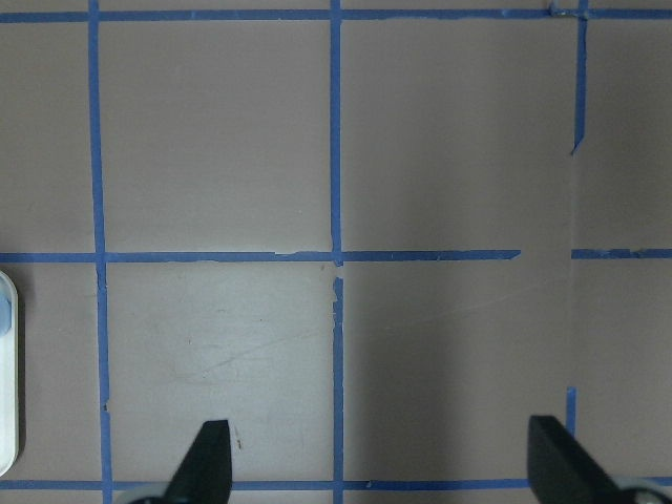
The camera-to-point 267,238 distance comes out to 49.3 centimetres.
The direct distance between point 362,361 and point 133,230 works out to 26.8 centimetres.
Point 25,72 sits 48.3 centimetres from the camera.
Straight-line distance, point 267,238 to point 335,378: 15.9 centimetres.
